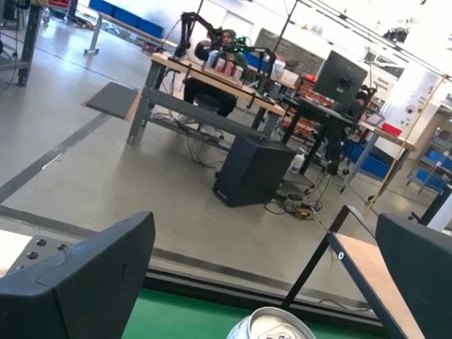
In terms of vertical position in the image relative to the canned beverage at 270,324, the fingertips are further up.
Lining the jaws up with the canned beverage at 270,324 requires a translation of 10mm to the right and 103mm down.
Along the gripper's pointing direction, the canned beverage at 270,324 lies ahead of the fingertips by 54mm.
